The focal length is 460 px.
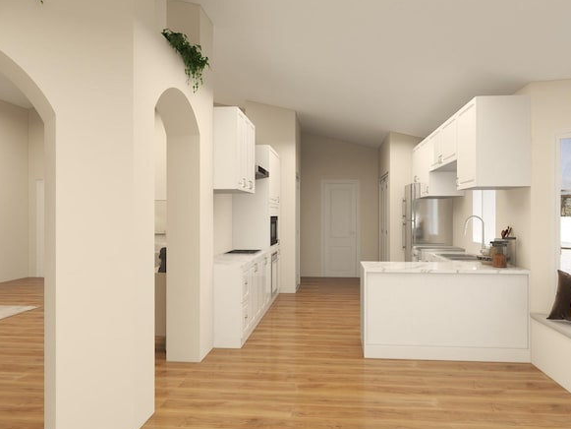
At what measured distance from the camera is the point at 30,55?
2.35 metres

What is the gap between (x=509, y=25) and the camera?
3.20 meters

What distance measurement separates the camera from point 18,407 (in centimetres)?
316

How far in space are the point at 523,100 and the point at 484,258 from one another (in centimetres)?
152

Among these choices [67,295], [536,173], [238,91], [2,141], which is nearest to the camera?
[67,295]

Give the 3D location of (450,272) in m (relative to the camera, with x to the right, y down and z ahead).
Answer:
(1.49, 0.52, 4.06)

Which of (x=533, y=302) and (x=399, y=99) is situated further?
(x=399, y=99)

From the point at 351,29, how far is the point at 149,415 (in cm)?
333

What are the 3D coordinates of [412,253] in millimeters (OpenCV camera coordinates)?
(1862, 569, 6642)

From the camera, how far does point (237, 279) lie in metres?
4.51

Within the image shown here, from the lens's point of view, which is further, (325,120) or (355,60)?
(325,120)

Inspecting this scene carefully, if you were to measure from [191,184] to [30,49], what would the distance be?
189 cm

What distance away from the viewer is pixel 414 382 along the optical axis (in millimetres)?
3573

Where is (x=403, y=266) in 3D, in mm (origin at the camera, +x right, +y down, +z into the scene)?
(1117, 488, 4286)

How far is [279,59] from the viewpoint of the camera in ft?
16.7

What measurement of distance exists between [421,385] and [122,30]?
324 cm

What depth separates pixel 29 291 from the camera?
7.63 meters

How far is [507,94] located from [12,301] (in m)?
7.11

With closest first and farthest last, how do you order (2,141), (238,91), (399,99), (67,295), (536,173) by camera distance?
(67,295) < (536,173) < (399,99) < (238,91) < (2,141)

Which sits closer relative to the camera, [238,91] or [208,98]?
[208,98]

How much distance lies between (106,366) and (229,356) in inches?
66.7

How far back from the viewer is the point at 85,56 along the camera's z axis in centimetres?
259

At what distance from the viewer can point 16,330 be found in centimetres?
522
